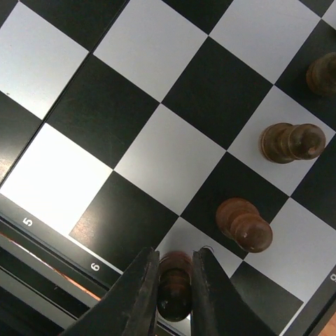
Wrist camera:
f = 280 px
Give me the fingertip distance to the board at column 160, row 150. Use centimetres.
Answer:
4.2 cm
